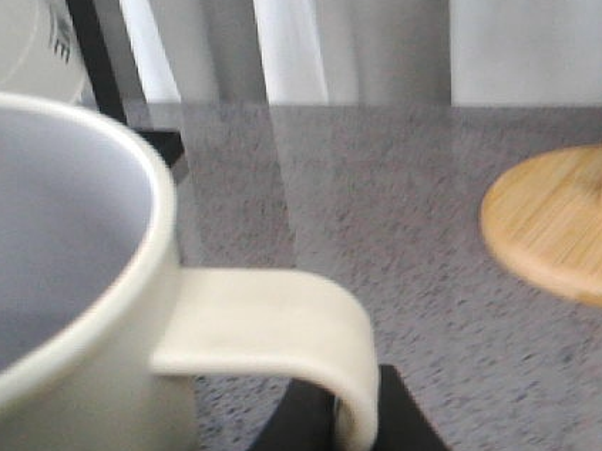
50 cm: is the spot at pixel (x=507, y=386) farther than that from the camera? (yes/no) no
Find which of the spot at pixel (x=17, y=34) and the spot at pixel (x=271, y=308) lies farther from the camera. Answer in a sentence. The spot at pixel (x=17, y=34) is more distant.
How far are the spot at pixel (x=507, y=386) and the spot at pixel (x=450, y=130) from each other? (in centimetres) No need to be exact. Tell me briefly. approx 23 cm
